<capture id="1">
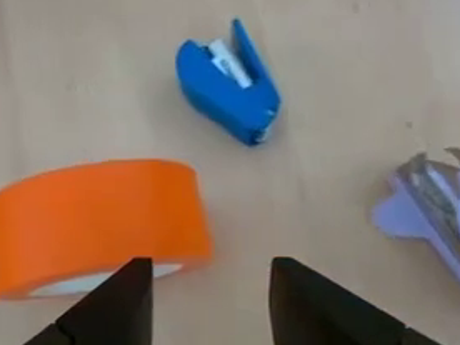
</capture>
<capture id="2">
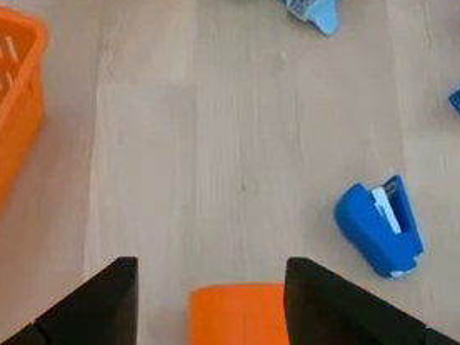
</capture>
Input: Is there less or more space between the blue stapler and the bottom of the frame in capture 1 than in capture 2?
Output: More
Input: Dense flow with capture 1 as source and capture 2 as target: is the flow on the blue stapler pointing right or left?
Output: Right
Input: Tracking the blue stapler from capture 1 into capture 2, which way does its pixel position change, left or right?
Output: Right
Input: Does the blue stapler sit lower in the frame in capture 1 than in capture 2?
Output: No
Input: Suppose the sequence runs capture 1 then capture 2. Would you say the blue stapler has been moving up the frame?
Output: No
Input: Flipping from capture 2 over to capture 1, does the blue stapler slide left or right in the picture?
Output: Left
